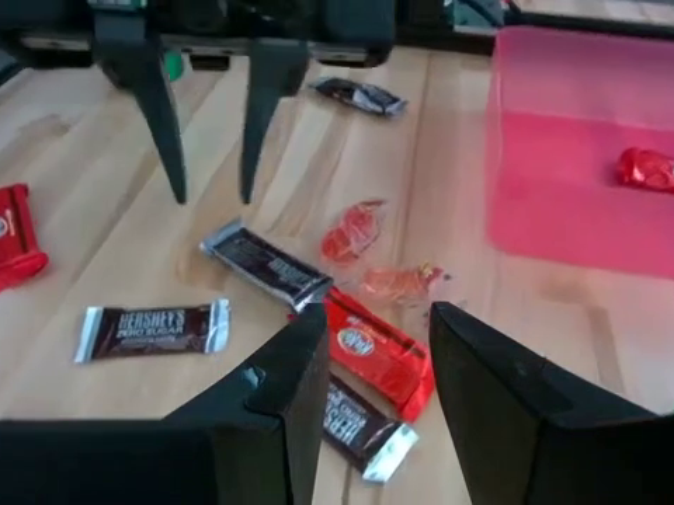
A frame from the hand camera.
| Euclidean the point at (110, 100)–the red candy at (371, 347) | 33 cm |
